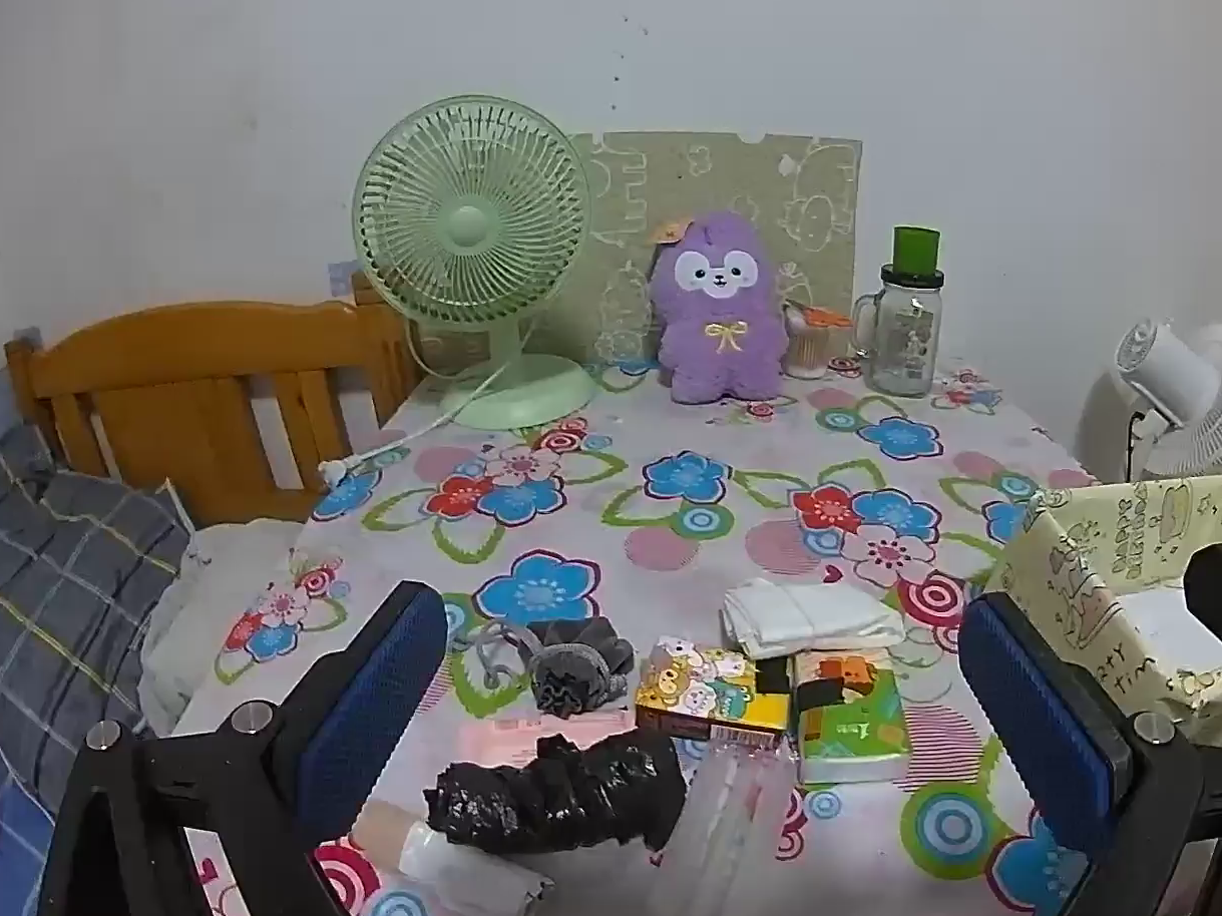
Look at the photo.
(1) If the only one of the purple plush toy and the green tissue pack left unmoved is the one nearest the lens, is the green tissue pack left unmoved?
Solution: Yes
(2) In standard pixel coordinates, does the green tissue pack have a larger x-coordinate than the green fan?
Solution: Yes
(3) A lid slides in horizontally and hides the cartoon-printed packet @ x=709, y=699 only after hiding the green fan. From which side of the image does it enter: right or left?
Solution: Left
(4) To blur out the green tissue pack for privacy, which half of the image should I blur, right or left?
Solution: Right
